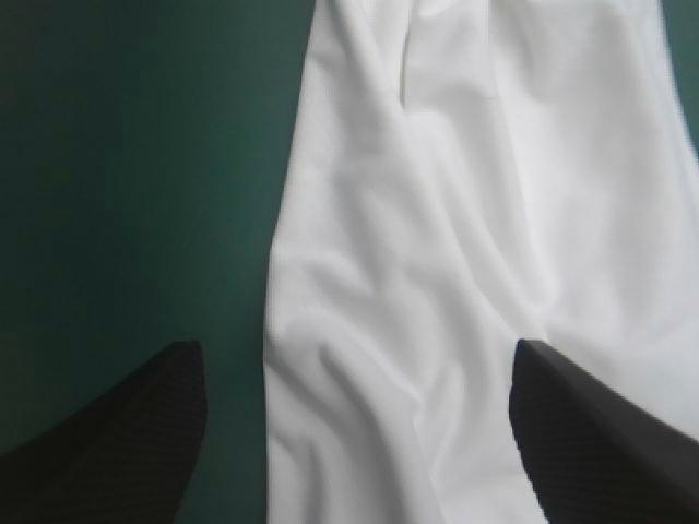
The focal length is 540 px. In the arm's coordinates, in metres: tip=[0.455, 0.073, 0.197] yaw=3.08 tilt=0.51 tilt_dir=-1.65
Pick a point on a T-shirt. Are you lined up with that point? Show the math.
T-shirt: at (459, 218)
Where the gripper would land: (347, 347)
Gap right in the picture ≈ 0.048 m
Gap up in the picture ≈ 0.057 m
Picture right, in the arm's axes = (cos(yaw), sin(yaw)) = (cos(3.08), sin(3.08)) = (-0.998, 0.062)
Picture up, in the arm's axes = (-sin(yaw), cos(yaw)) = (-0.062, -0.998)
Move = gap right * picture right + gap up * picture up = 0.048 * (-0.998, 0.062) + 0.057 * (-0.062, -0.998) = (-0.051, -0.054) m
New position = tip + move = (0.455, 0.073) + (-0.051, -0.054) = (0.404, 0.019) m
Length of the move = sqrt((-0.051)^2 + (-0.054)^2) = 0.074 m
Lined up (within 0.02 m)? 0.074 >= 0.02, so no
